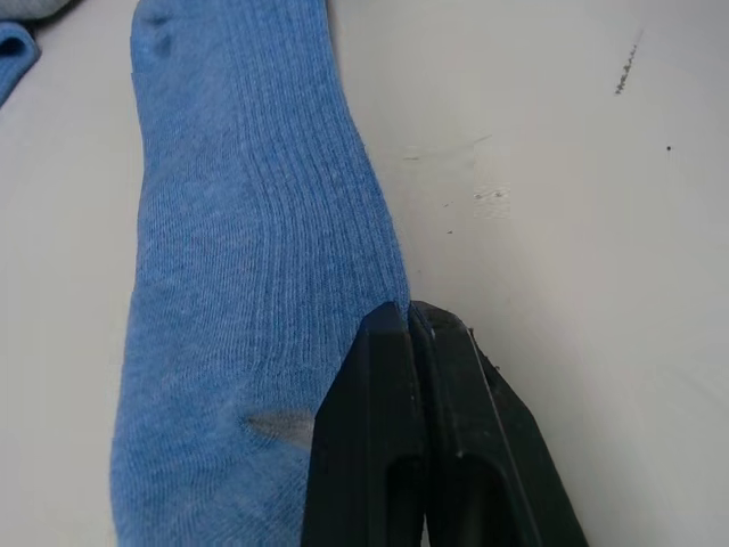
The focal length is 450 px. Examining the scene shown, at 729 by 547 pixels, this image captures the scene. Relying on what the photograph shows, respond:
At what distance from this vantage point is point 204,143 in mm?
141

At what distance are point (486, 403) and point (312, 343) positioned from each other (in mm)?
48

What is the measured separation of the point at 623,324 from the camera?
0.291 feet

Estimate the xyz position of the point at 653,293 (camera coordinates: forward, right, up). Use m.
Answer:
(0.089, 0.058, -0.004)

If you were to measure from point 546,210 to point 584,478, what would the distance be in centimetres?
5.7

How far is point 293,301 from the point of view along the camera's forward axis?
108 millimetres

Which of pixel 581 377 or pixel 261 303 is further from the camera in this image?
pixel 261 303

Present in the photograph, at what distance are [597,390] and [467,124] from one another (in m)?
0.07

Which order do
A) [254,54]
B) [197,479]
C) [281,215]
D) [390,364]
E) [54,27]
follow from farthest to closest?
[54,27], [254,54], [281,215], [197,479], [390,364]

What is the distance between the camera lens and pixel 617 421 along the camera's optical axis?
8.2 cm

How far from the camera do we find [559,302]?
9.5 cm

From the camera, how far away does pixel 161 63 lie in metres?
0.17

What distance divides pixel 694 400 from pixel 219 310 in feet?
0.34

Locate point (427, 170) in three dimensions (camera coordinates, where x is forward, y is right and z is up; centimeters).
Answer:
(11.6, 1.6, 2.6)

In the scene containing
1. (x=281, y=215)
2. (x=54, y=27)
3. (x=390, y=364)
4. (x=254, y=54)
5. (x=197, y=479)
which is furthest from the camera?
(x=54, y=27)

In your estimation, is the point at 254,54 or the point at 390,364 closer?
the point at 390,364

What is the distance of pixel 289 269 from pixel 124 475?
6.0 cm

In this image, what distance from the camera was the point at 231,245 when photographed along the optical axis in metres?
0.12

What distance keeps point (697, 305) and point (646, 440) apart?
0.092 ft

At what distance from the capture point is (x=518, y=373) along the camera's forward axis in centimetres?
9.1

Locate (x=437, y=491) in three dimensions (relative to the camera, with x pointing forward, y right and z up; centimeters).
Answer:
(6.0, 1.0, -2.9)

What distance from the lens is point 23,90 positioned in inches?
8.75
